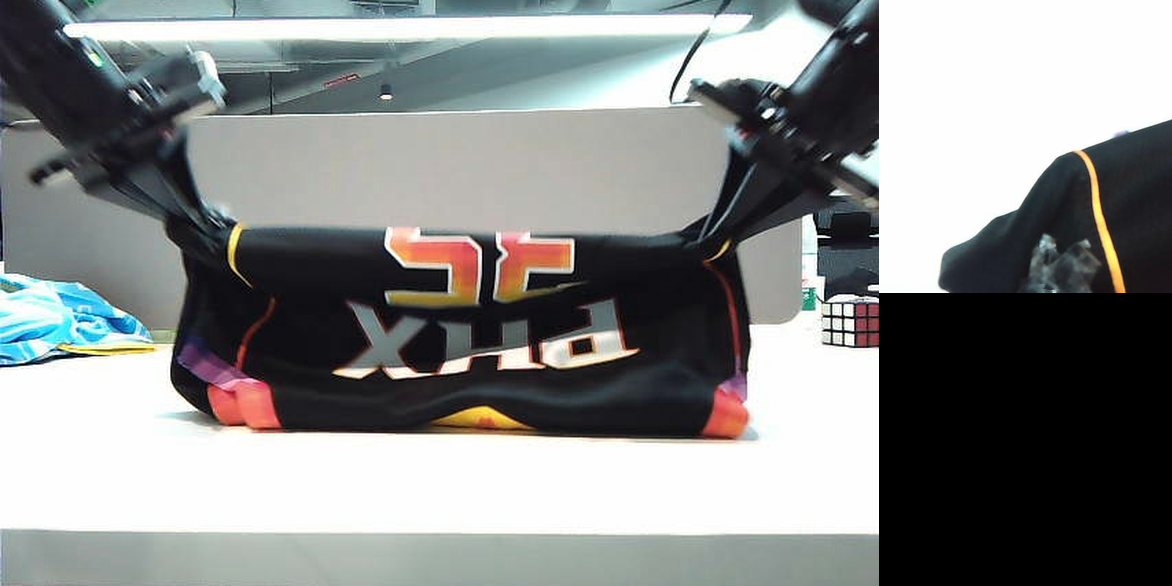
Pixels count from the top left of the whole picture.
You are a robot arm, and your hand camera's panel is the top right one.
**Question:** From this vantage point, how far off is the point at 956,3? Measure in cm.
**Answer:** The point at 956,3 sits about 29.5 cm away.

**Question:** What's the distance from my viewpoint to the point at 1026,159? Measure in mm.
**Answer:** The point at 1026,159 sits about 262 mm away.

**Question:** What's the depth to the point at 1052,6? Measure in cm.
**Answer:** 31.3 cm from the camera.

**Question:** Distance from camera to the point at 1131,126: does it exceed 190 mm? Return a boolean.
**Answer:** true

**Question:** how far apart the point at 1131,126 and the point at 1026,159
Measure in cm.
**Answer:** Straight line: 10.2 cm.

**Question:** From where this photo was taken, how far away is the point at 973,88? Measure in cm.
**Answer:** That's 27.3 cm.

